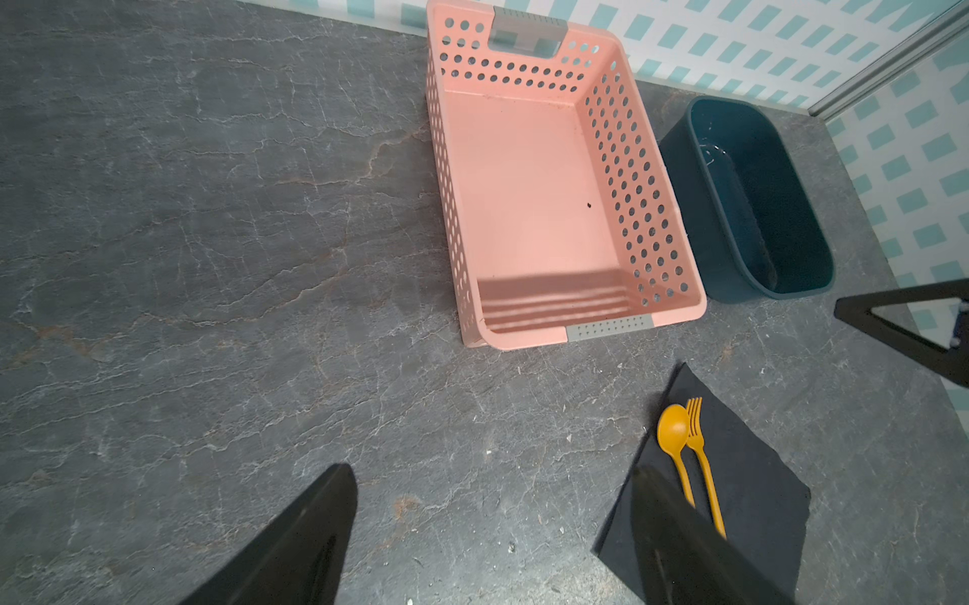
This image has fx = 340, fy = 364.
<question>What lateral offset do the fingertips have to make up to be aligned with the basket near <573, 263>? Roughly is fine. Spell it out.</question>
<answer>Nine centimetres to the right</answer>
<question>Distance the end effector must still advance to draw even with the basket near <573, 263>? Roughly is fine. Spell it out.</question>
<answer>Twenty-seven centimetres</answer>
<question>How far ahead, along the approach direction, is the fork near <694, 439> from the gripper fingers? Roughly is fine. Spell it out.</question>
<answer>Eighteen centimetres</answer>
<question>Should you shift left or right to be lined up with the fork near <694, 439>?</question>
<answer>Right</answer>
